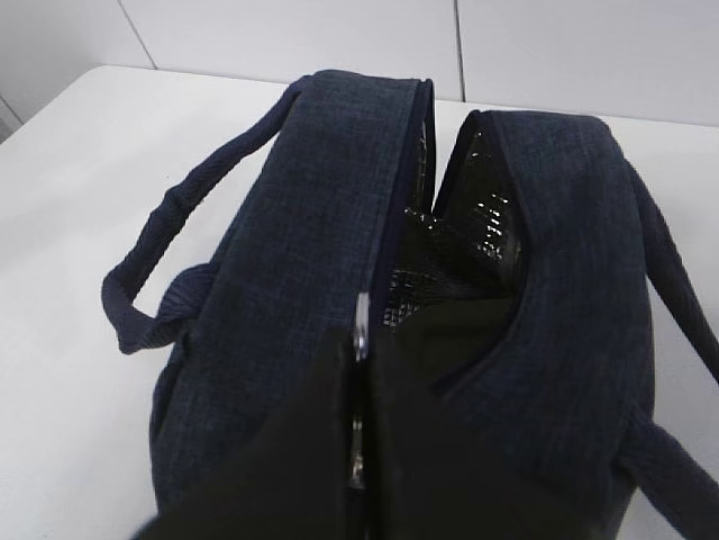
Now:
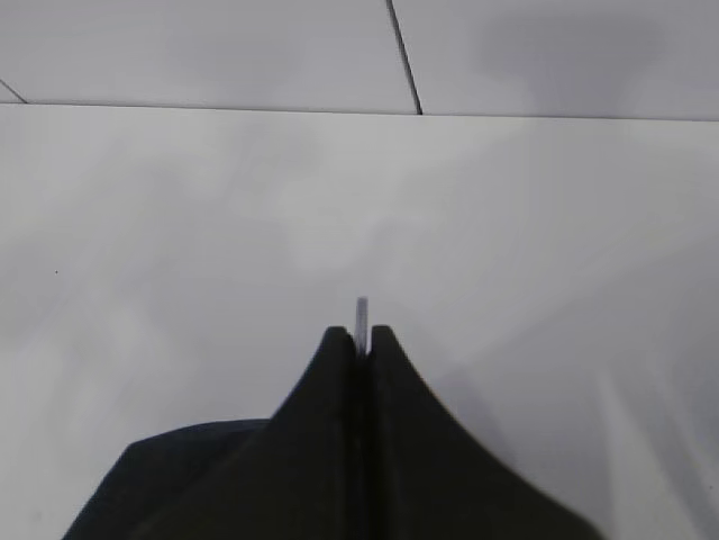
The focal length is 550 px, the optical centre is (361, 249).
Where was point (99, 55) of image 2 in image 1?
[231, 31]
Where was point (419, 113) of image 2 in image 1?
[463, 100]
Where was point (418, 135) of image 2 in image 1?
[459, 112]
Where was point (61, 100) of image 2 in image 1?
[187, 69]
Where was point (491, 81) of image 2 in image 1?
[520, 76]
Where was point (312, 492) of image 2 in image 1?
on the gripper
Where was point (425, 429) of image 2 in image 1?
on the gripper
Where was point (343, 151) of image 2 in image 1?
hidden
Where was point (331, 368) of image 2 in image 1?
on the gripper
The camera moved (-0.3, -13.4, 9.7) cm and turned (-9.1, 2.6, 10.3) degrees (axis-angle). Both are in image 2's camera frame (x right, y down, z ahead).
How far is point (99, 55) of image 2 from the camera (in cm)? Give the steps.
Match in image 1: (231, 31)
Lens distortion: small
Without the rotation = (231, 31) rotated by (9.1, -2.6, -10.3) degrees = (144, -49)
Shift in y = -49 - 55 = -104 px
Pixels from centre = -49 - 249 = -298 px
Depth = (focal length * move down - pixels from centre * move ahead) / shift = (550 * (-13.4) - (-298) * 9.7) / (-104) = (-7370 - (-2890.6)) / (-104) = -4479.4 / (-104) = 43.1 cm
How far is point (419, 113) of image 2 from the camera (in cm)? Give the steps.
Match in image 1: (463, 100)
Lens distortion: small
Without the rotation = (463, 100) rotated by (9.1, -2.6, -10.3) degrees = (405, -12)
Shift in y = -12 - 113 = -125 px
Pixels from centre = -12 - 249 = -261 px
Depth = (focal length * move down - pixels from centre * move ahead) / shift = (550 * (-13.4) - (-261) * 9.7) / (-125) = (-7370 - (-2531.7)) / (-125) = -4838.3 / (-125) = 38.7 cm
